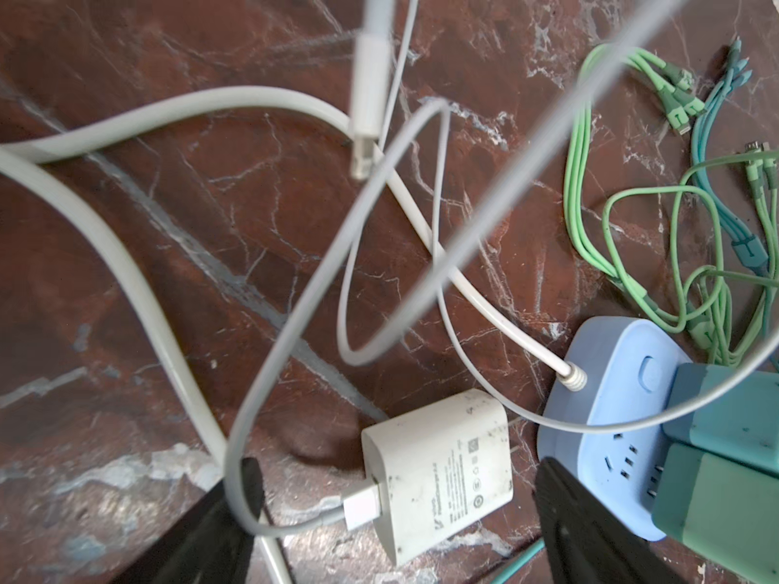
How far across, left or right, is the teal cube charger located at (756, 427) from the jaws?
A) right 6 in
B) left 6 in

A

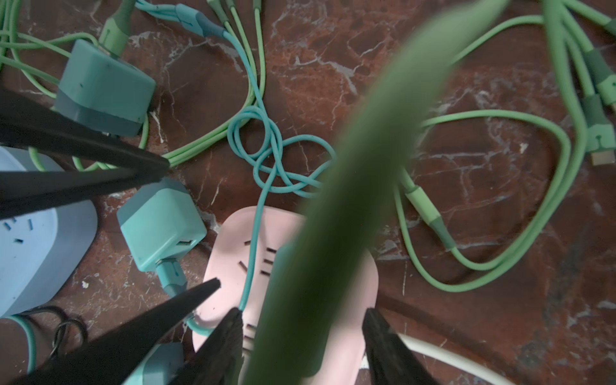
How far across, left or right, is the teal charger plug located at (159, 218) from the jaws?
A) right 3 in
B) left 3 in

B

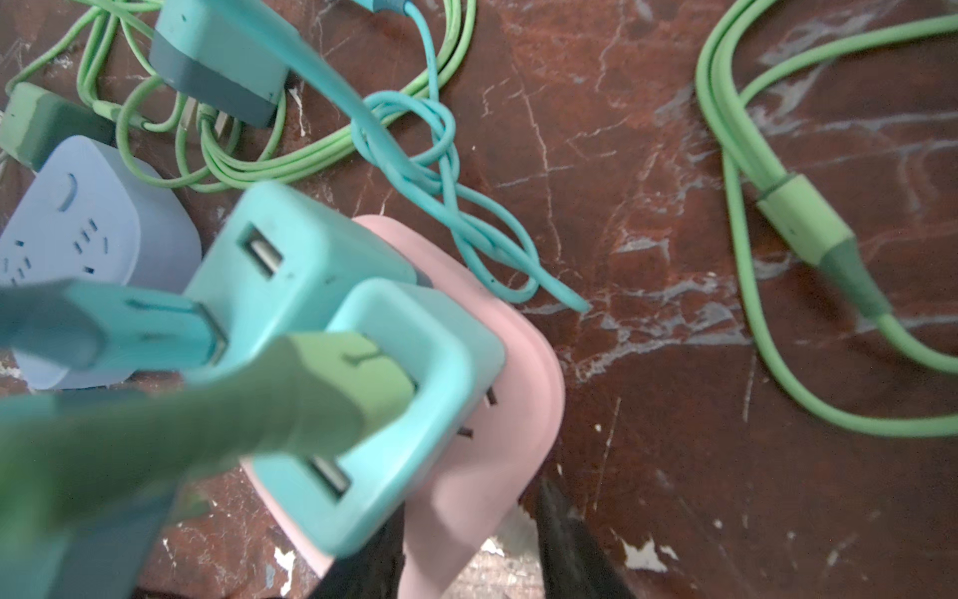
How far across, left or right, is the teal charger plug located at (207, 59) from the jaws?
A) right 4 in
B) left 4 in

B

